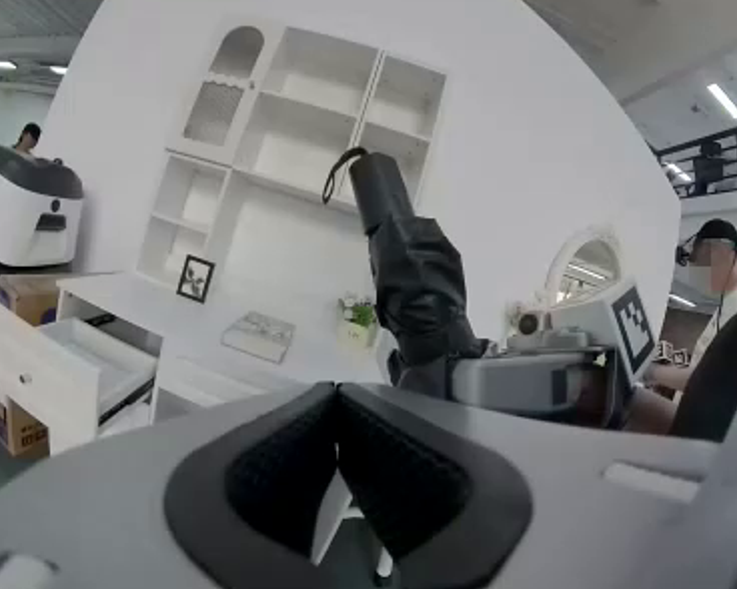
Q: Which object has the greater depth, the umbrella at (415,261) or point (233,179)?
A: That's point (233,179).
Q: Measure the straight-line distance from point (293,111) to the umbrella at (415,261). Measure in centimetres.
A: I'd say 121.8 cm.
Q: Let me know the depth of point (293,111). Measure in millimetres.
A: Looks like 1076 mm.
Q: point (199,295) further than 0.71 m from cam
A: yes
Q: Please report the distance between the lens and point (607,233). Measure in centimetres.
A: The depth is 146.3 cm.
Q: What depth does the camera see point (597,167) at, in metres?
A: 1.442 m, roughly.
